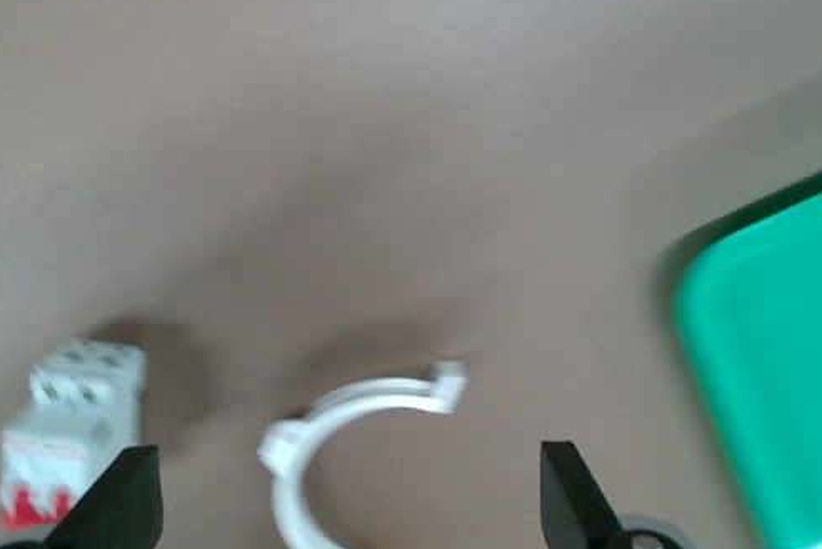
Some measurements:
Along the approach axis, how far is the green tray seen at column 799, row 309 ahead of the jaws? No need to be exact.

168 millimetres

To center the gripper on the green tray seen at column 799, row 309, go left or right?

right

